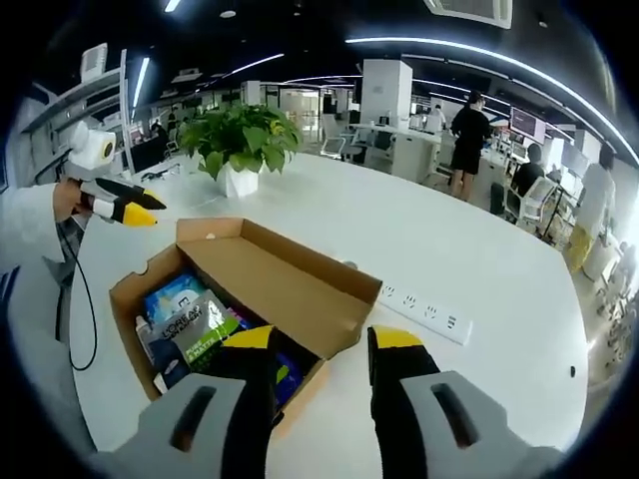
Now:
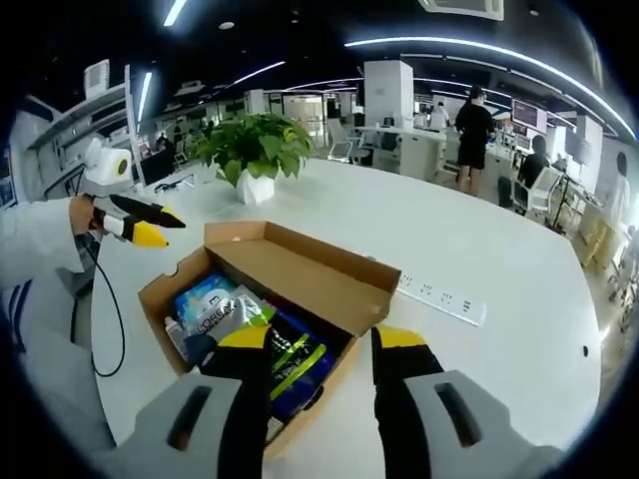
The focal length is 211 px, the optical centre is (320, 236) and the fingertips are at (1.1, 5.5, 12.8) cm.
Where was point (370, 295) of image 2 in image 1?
[347, 308]
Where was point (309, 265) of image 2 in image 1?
[284, 269]
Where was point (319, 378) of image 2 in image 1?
[284, 399]
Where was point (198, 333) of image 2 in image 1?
[163, 338]
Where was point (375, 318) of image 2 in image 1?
[350, 336]
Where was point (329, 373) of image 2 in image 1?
[293, 396]
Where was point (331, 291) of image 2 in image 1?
[305, 301]
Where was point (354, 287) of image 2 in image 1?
[331, 297]
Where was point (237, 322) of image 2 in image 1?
[201, 330]
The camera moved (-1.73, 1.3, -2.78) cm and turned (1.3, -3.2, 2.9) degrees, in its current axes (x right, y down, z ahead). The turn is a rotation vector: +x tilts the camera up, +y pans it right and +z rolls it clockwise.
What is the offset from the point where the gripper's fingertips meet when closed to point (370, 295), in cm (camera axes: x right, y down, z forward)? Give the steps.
Match in image 1: (347, 308)
Lens distortion: small
With the camera's turn undone = (347, 308) rotated by (-1.3, 3.2, -2.9) degrees = (363, 312)
Parallax in y = 312 - 295 = 17 px
Pixels from centre = 312 - 236 = 76 px
Depth = (focal length * move down - pixels from centre * move ahead) / parallax = (211 * 1.3 - 76 * (-2.78)) / 17 = (274.3 - (-211.28)) / 17 = 485.58 / 17 = 28.6 cm
Right of the camera ≈ 7.1 cm
Down from the camera ≈ 8.5 cm
Offset = (right, down, depth) - fingertips = (7.1, 8.5, 28.6) - (1.1, 5.5, 12.8) = (6.0, 3.0, 15.8) cm
Would the fingertips close on that exact spot? no
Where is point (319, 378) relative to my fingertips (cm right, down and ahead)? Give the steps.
Match in image 1: (284, 399)
Lens distortion: too large to triangulate
Estimated depth ≈ 17.3 cm
Right of the camera ≈ -0.1 cm
Down from the camera ≈ 14.0 cm
Offset = (right, down, depth) - fingertips = (-0.1, 14.0, 17.3) - (1.1, 5.5, 12.8) = (-1.2, 8.5, 4.5) cm
Would the fingertips close on that exact spot? no
